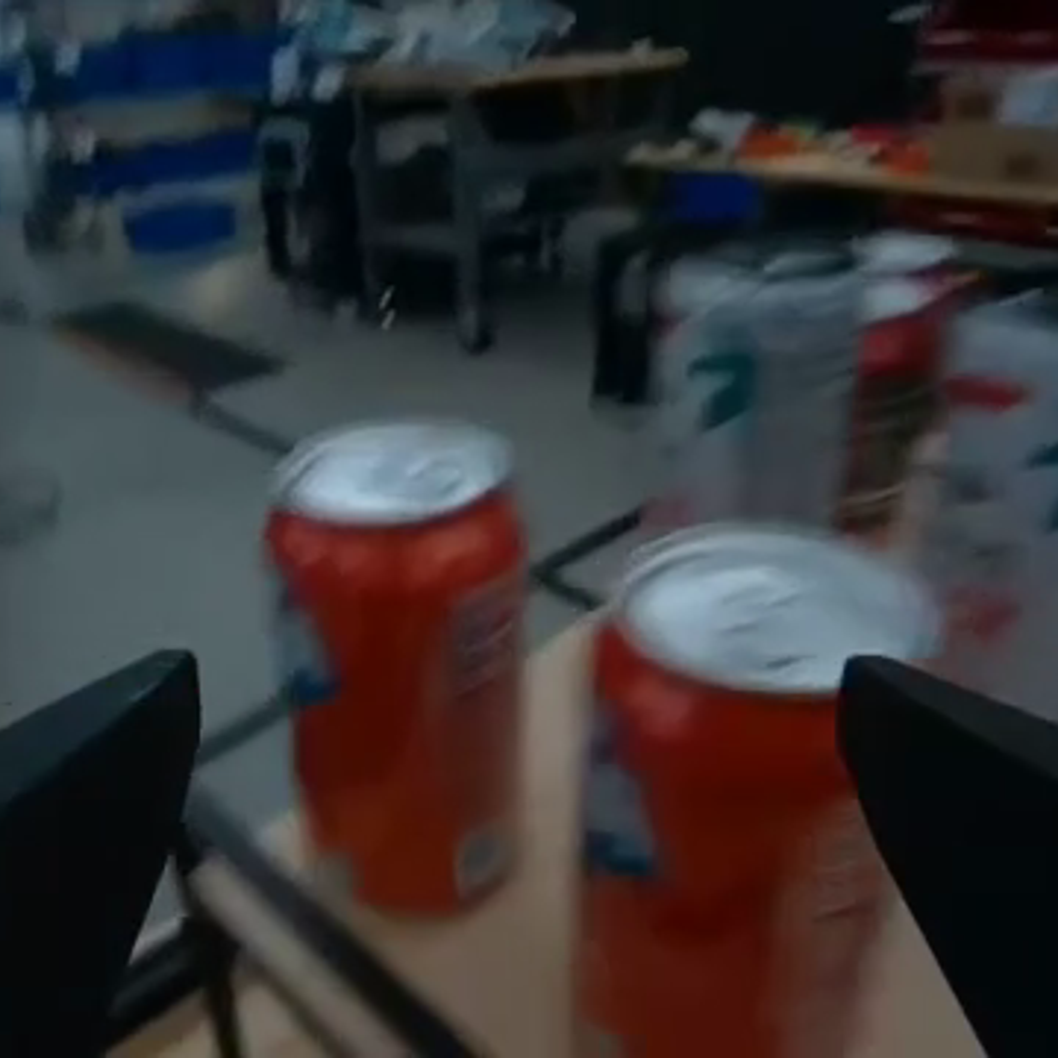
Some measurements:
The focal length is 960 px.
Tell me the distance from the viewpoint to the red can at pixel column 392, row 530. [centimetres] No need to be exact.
I'd say 22 centimetres.

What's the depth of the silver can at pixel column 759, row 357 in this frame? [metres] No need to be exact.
It's 0.26 metres away.

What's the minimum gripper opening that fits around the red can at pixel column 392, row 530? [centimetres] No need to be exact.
Roughly 6 centimetres.

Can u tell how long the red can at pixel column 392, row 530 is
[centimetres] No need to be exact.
Estimated 13 centimetres.

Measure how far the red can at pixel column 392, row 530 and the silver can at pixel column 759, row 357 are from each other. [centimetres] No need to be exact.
About 12 centimetres apart.

